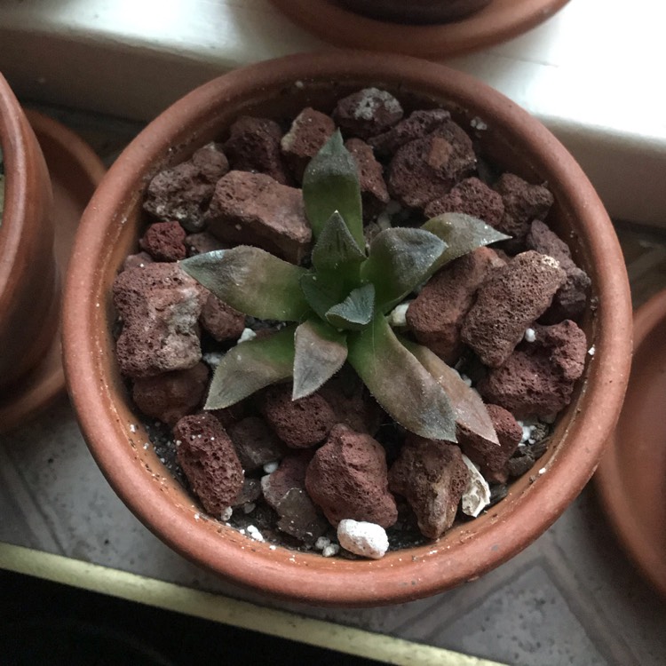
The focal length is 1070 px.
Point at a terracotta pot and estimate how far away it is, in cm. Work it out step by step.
Location: (122, 416)
Endpoints: (77, 251), (614, 411)
Span in pixels = sqrt((614 - 77)^2 + (411 - 251)^2) = 560 px
True span ≈ 11.5 cm
Distance = focal length * true span / span in pixels = 1070 * 11.5 / 560 = 22.0 cm
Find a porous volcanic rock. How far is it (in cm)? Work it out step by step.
Location: (511, 305)
Endpoints: (475, 351), (548, 257)
Span in pixels = sqrt((548 - 475)^2 + (351 - 257)^2) = 119 px
True span ≈ 2.4 cm
Distance = focal length * true span / span in pixels = 1070 * 2.4 / 119 = 21.6 cm
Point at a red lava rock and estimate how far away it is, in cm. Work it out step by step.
Location: (449, 302)
Endpoints: (425, 344), (481, 248)
Span in pixels = sqrt((481 - 425)^2 + (344 - 248)^2) = 111 px
True span ≈ 2.3 cm
Distance = focal length * true span / span in pixels = 1070 * 2.3 / 111 = 22.2 cm
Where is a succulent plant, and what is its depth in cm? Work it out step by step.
Location: (345, 307)
Endpoints: (239, 246), (495, 435)
Span in pixels = sqrt((495 - 239)^2 + (435 - 246)^2) = 318 px
True span ≈ 6.2 cm
Distance = focal length * true span / span in pixels = 1070 * 6.2 / 318 = 20.9 cm
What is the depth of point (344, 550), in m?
0.218
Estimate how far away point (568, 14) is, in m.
0.257
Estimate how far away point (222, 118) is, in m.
0.234
